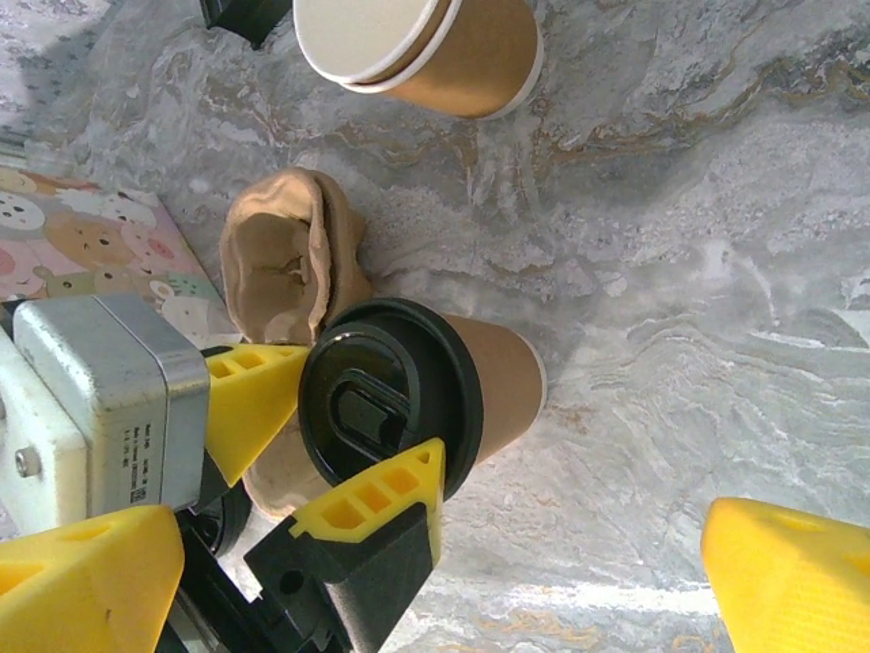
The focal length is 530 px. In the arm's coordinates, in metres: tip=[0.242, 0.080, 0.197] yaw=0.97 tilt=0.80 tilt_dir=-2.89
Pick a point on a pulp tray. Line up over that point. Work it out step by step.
Pulp tray: pixel (277, 260)
Spot straight below the gripper: (689, 417)
Offset right in the image ≈ -0.254 m
Offset up in the image ≈ 0.098 m
Image right, in the arm's axes = (cos(yaw), sin(yaw)) = (cos(0.97), sin(0.97)) = (0.565, 0.825)
Image up, in the arm's axes = (-sin(yaw), cos(yaw)) = (-0.825, 0.565)
Move = offset right × image right + offset up × image up = -0.254 × (0.565, 0.825) + 0.098 × (-0.825, 0.565) = (-0.224, -0.154) m
New position = tip + move = (0.242, 0.080) + (-0.224, -0.154) = (0.018, -0.074) m
Distance to move = √((-0.224)² + (-0.154)²) = 0.272 m
Lined up before the move (within 0.02 m)? 0.272 ≥ 0.02, so no
